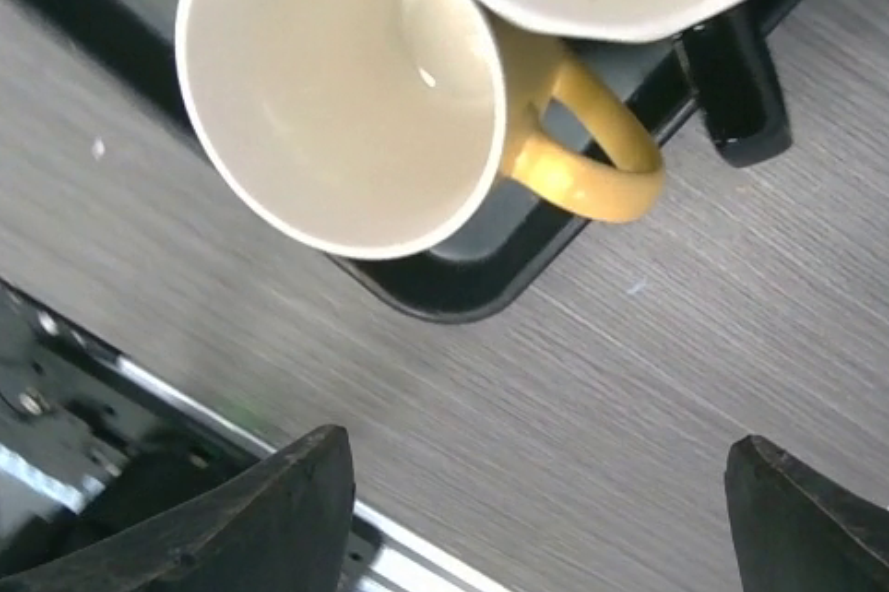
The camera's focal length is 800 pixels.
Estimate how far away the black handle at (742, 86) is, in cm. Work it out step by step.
True span ≈ 1.6 cm
Opposite edges: (700, 103), (776, 73)
Apparent span = √((776 − 700)² + (103 − 73)²) = 82 px
Distance = focal length × true span ÷ apparent span = 800 × 1.6 ÷ 82 = 15.6 cm
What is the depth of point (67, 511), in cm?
33.7
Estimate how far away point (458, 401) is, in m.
0.353
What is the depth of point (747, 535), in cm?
13.4
